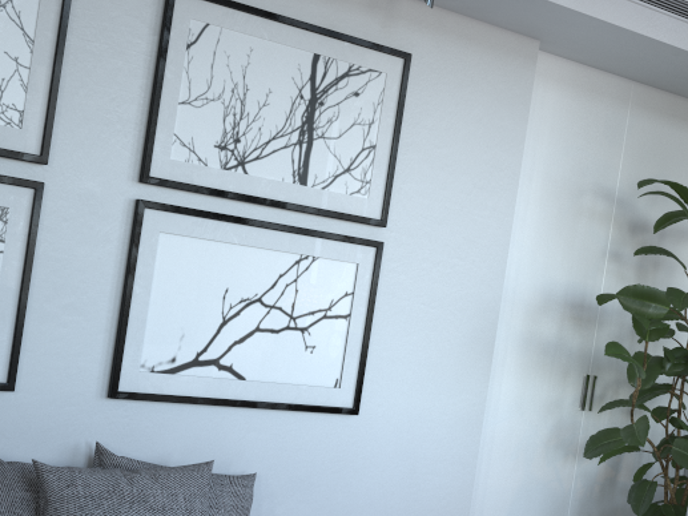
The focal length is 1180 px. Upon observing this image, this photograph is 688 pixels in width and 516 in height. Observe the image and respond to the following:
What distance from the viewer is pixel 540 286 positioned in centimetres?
404

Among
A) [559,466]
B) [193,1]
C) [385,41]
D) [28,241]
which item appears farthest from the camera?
[559,466]

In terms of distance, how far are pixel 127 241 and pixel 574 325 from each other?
1758mm

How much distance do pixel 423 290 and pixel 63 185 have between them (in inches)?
46.6

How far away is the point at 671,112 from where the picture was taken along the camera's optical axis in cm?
434

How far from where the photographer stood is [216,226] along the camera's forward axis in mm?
3203

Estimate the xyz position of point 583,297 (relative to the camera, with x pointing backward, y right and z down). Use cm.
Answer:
(-416, 85, 14)

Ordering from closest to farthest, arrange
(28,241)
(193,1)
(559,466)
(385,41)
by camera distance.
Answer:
(28,241) < (193,1) < (385,41) < (559,466)

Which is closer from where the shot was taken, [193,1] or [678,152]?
[193,1]

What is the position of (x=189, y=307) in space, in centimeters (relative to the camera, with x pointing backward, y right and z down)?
(-317, -41, 13)

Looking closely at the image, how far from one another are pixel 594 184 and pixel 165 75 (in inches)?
67.8

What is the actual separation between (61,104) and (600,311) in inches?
83.7

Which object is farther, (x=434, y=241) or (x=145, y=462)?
(x=434, y=241)

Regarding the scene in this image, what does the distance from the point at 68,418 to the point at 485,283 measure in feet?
4.63

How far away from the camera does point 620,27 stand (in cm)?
349

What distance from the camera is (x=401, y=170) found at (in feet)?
11.7

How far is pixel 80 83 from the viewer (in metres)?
2.99

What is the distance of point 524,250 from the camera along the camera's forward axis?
3988 millimetres

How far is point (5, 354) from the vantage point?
2.91 meters

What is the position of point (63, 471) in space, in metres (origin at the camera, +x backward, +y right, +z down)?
(-2.79, -0.66, 0.51)

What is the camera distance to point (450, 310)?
3694 mm

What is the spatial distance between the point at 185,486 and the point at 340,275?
0.81 metres

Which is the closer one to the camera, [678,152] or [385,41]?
[385,41]
